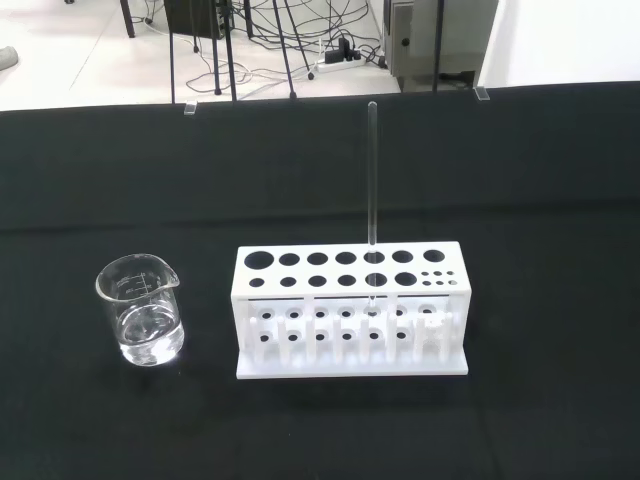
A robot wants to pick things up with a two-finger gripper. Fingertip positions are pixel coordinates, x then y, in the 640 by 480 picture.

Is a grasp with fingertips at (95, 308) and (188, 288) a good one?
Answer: Yes

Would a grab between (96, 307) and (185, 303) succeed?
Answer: Yes

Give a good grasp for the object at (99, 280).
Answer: [[94, 312], [186, 283]]

